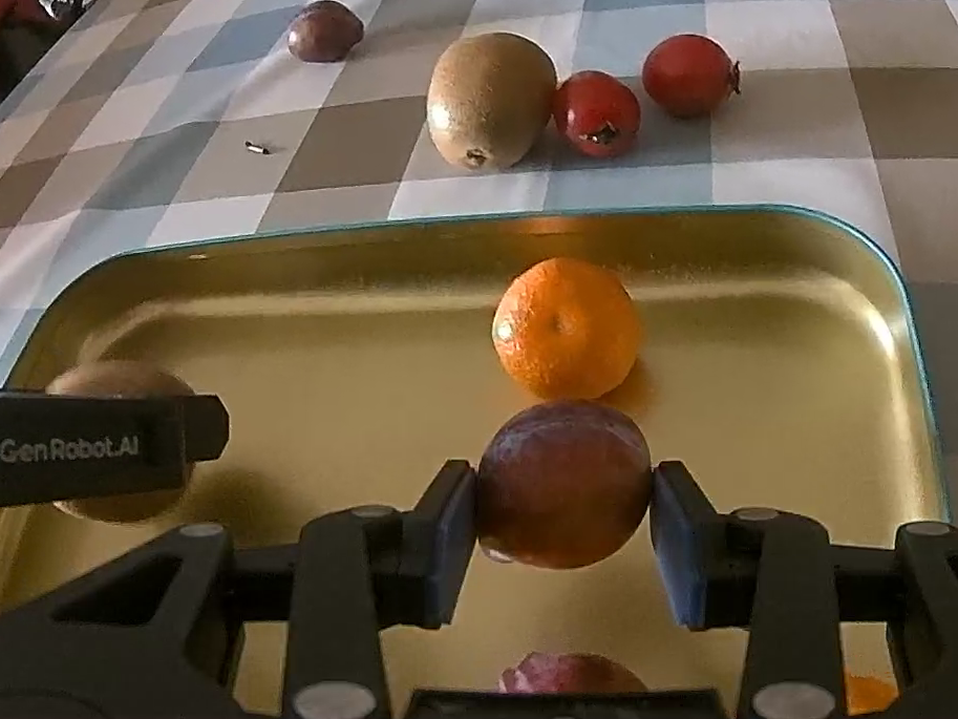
With a gradient filter shading the upper part of the frame, which of the orange at (562, 331) or the red tomato at (598, 112) receives heavier shading?
The red tomato
If the gripper ignored the item closer to the image's top edge, which of the orange at (562, 331) or the red tomato at (598, 112) would it pick?
The orange
